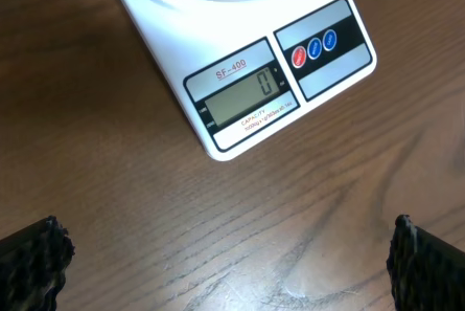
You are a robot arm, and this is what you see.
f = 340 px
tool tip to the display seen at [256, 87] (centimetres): 15
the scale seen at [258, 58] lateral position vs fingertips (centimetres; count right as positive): 2
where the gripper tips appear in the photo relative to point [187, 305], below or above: above
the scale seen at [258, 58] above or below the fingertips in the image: above
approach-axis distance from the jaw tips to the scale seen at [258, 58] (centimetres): 16
